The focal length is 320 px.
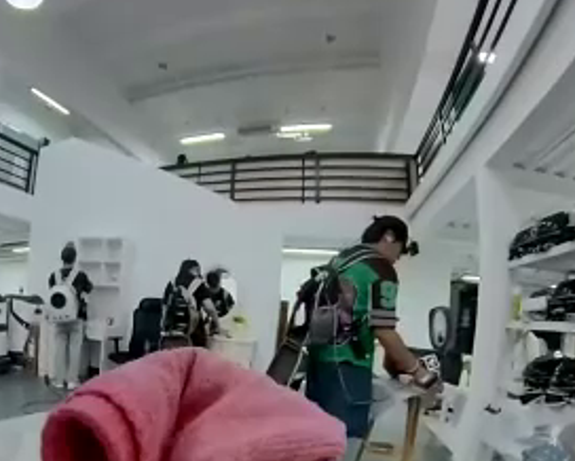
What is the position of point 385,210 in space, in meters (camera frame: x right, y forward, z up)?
(1.534, 5.400, 0.340)

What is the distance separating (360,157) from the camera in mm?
5718

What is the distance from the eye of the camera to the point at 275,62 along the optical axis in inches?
257.08

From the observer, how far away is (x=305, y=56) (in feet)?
21.009

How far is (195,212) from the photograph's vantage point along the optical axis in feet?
13.029

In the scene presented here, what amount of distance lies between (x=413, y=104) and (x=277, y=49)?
8.586 feet

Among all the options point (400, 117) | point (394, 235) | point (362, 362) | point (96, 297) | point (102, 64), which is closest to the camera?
point (362, 362)

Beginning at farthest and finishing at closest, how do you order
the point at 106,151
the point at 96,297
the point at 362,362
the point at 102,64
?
the point at 102,64 → the point at 106,151 → the point at 96,297 → the point at 362,362

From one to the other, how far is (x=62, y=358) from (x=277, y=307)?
258.6cm

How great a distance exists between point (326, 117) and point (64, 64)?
5.762m

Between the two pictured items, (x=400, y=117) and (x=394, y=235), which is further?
(x=400, y=117)

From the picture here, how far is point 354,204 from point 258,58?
342.7 cm

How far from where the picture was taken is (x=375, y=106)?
25.435ft

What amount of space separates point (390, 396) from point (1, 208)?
211.10 inches

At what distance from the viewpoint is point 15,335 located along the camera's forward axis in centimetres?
313.9

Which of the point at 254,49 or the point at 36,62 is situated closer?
the point at 36,62

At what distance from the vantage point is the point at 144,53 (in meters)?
5.933

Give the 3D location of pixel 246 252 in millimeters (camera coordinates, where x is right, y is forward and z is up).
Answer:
(-472, 3833, -249)

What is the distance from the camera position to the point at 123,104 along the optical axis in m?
7.083

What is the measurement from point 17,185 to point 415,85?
691.5 cm

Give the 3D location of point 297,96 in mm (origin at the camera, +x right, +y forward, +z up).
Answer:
(311, 7500, 2963)

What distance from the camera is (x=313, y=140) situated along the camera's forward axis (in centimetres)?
884.7

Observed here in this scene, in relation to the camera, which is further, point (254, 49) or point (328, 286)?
point (254, 49)
